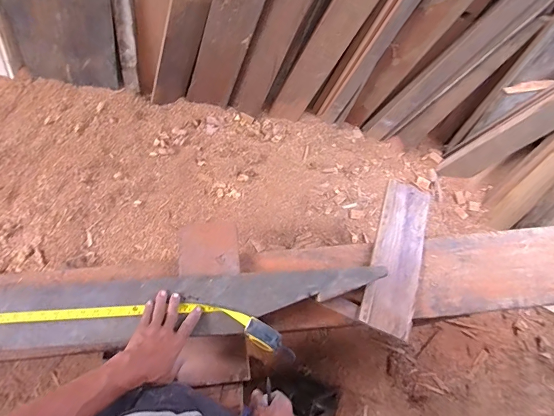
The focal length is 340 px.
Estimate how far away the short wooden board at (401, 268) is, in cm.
85.3
